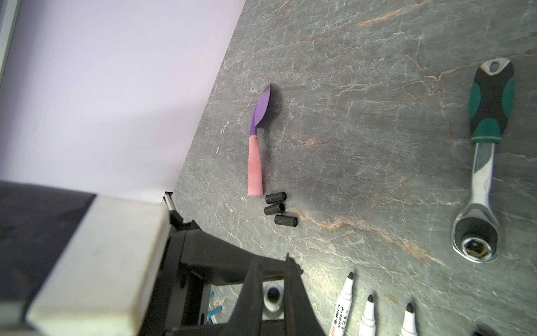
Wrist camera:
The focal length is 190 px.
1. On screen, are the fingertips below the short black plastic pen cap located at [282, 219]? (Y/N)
Y
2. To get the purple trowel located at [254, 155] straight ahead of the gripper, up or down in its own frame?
down
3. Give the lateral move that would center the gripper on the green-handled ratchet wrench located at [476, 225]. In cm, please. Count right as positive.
+15.5
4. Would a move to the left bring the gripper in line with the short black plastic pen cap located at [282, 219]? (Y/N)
N
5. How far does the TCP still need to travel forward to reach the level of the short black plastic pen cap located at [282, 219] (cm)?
15.0
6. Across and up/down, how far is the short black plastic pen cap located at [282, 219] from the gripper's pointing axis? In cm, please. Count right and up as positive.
(+1.7, -10.4)
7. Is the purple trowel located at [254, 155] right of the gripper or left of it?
left
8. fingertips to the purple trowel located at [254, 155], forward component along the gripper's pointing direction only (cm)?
23.5
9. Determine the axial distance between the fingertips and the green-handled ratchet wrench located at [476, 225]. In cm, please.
4.6
